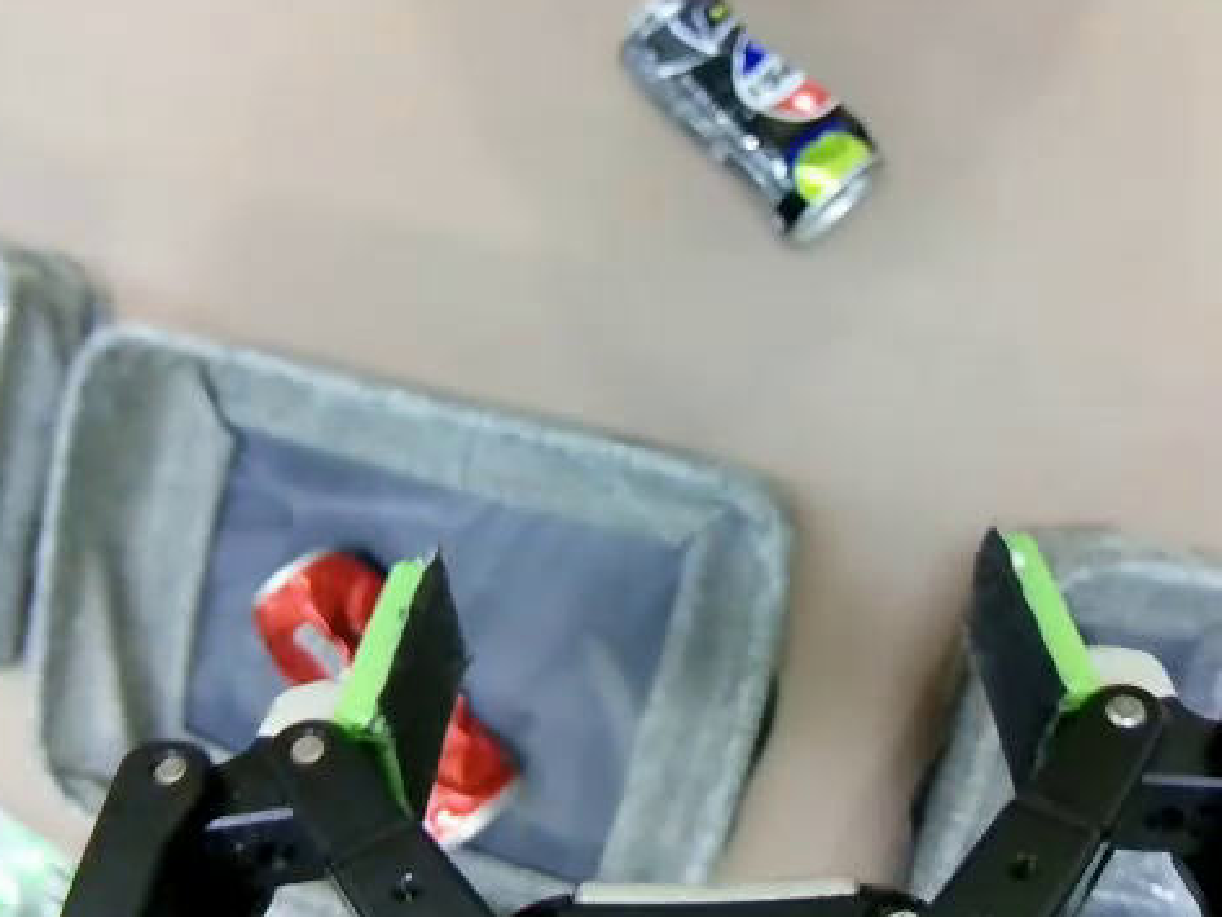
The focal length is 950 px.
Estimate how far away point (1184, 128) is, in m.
0.38
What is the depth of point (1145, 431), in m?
0.36
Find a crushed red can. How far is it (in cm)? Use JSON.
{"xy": [317, 602], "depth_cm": 34.5}
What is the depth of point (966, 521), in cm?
36.7
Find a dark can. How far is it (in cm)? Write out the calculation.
Location: (749, 107)
Edges: (704, 149), (792, 64)
Apparent size = sqrt((792 - 704)^2 + (149 - 64)^2) = 122 px
True size ≈ 4.8 cm
Distance from the camera = focal length * true size / apparent size = 950 * 4.8 / 122 = 37.4 cm
